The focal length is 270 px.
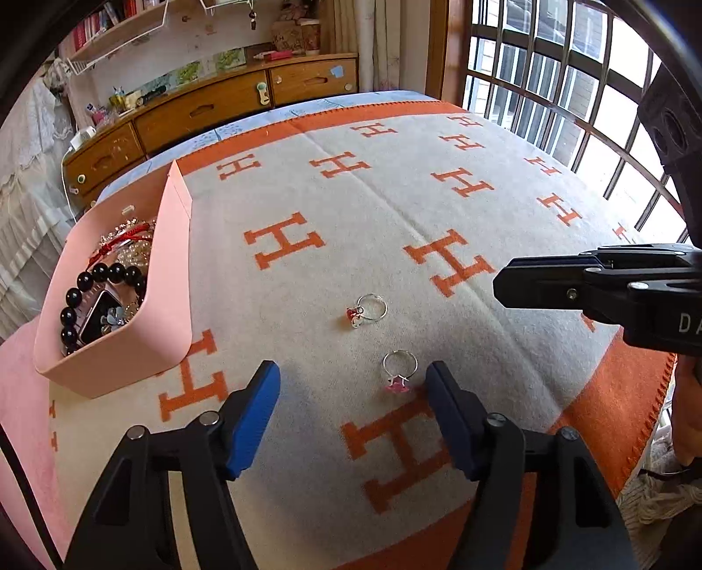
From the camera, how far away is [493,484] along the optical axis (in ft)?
0.152

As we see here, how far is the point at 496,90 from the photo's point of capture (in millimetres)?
577

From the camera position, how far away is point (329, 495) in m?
0.093

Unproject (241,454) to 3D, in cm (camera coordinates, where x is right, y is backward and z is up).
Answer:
(-3.2, -6.6, -4.7)

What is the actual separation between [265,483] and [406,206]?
0.660 feet

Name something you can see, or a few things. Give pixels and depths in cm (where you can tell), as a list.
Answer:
- black bead bracelet [85,279]
- pink-stoned ring [399,372]
- pink box [166,280]: 12.4 cm
- red-stoned ring [368,309]

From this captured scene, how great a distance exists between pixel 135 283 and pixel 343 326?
14.7 cm

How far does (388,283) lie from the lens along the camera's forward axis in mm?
155

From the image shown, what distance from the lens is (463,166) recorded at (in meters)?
0.240

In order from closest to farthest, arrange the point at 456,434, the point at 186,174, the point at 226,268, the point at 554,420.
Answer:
the point at 456,434, the point at 554,420, the point at 226,268, the point at 186,174

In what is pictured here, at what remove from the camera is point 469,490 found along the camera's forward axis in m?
0.090

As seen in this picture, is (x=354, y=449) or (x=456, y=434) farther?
(x=354, y=449)

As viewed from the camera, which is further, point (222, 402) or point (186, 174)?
point (186, 174)

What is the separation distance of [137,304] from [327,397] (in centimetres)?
14.1

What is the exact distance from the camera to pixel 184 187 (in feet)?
0.656

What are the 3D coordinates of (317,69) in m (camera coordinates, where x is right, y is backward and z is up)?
(-0.113, -0.704, 0.815)

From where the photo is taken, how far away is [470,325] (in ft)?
0.451

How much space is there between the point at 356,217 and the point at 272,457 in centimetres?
16.2
